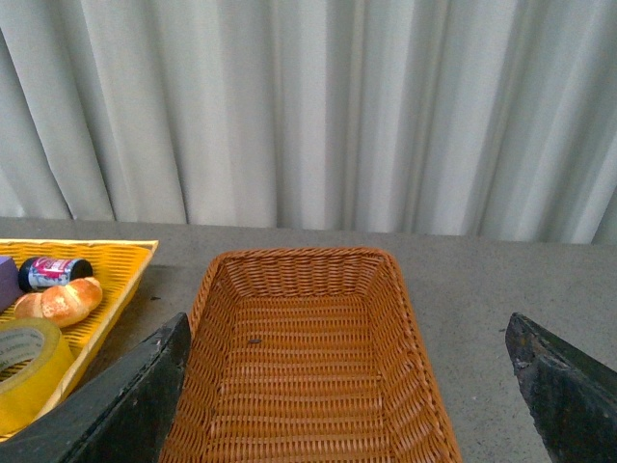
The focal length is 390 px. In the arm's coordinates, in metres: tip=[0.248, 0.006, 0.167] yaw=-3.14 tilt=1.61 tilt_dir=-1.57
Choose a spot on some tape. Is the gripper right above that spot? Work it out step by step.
Tape: pixel (26, 338)
Spot straight below the gripper: below the image
Offset right in the image ≈ -0.314 m
Offset up in the image ≈ 0.224 m
Image right, in the arm's axes = (cos(yaw), sin(yaw)) = (cos(-3.14), sin(-3.14)) = (-1.000, -0.002)
Image up, in the arm's axes = (-sin(yaw), cos(yaw)) = (0.002, -1.000)
Move = offset right × image right + offset up × image up = -0.314 × (-1.000, -0.002) + 0.224 × (0.002, -1.000) = (0.314, -0.223) m
Goal = tip + move = (0.248, 0.006) + (0.314, -0.223) = (0.562, -0.217) m
Distance to move = √(0.314² + (-0.223)²) = 0.385 m
Lined up (within 0.02 m)? 0.385 ≥ 0.02, so no
